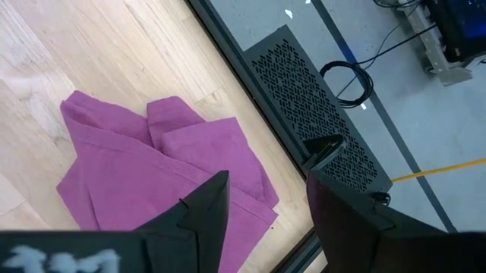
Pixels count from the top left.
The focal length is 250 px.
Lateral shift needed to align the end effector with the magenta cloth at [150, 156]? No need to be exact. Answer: Left: 4 inches
